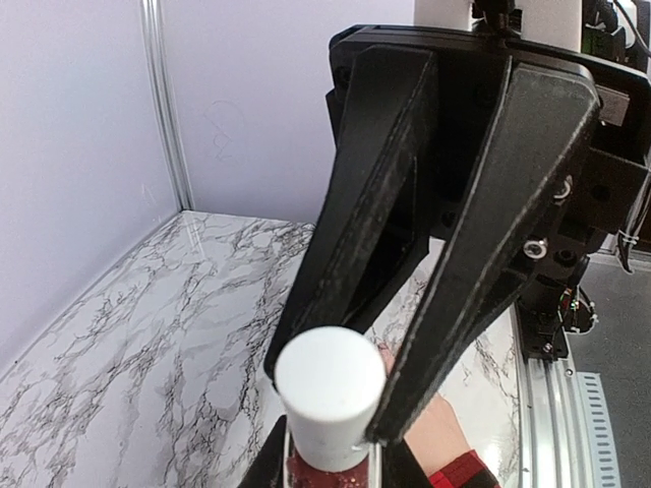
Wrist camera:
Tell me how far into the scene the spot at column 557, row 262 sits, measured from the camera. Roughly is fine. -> Close to 0.09 m.
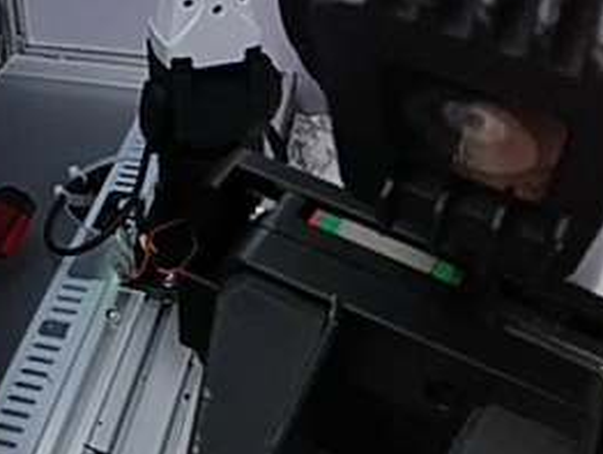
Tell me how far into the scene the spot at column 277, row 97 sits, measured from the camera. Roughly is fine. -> Close to 0.50 m.
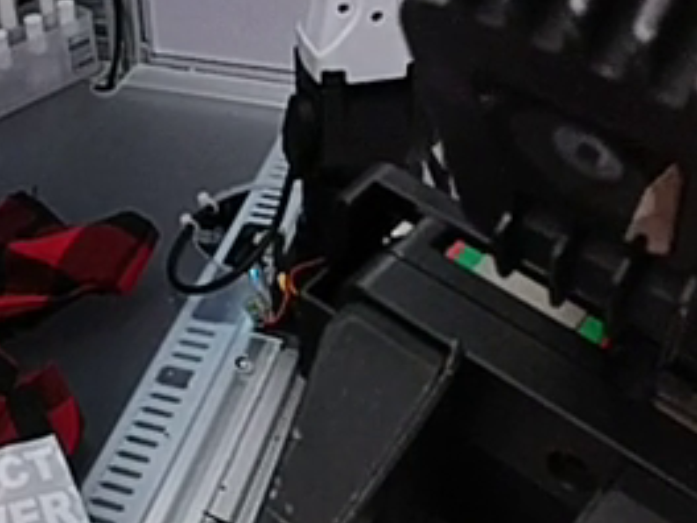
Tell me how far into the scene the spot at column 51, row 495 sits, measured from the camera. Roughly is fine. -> Close to 0.37 m.
